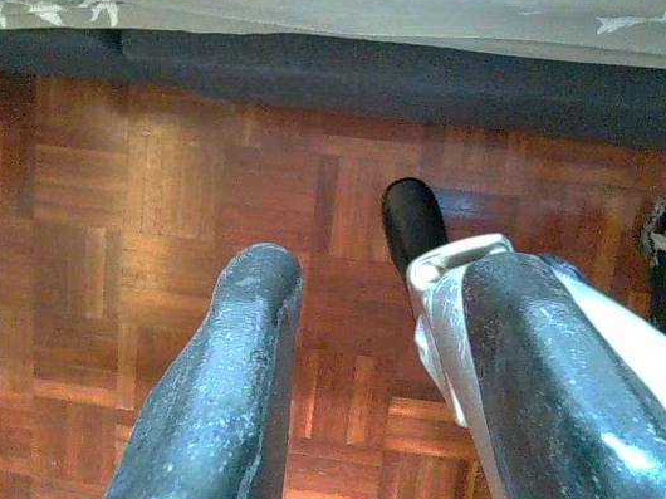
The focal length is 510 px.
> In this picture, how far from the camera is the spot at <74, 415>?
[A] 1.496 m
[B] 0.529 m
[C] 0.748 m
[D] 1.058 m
[C]
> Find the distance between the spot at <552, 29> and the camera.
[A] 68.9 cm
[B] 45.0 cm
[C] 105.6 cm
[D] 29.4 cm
[D]
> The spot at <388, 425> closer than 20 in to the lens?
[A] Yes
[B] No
[B]
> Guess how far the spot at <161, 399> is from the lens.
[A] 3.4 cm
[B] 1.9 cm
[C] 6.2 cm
[C]
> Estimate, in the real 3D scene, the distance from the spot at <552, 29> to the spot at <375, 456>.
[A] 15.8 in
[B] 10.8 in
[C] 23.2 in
[C]
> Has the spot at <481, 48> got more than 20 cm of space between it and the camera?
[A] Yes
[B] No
[A]
